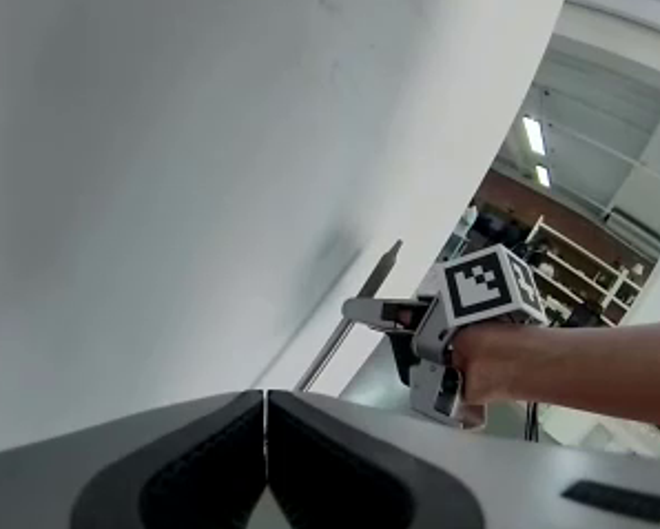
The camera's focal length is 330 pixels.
camera range to point [224, 187]: 27.6 cm
farthest of point [52, 153] and point [271, 129]: Point [271, 129]
measured depth of point [45, 421]: 28.3 cm
range to point [45, 242]: 18.9 cm
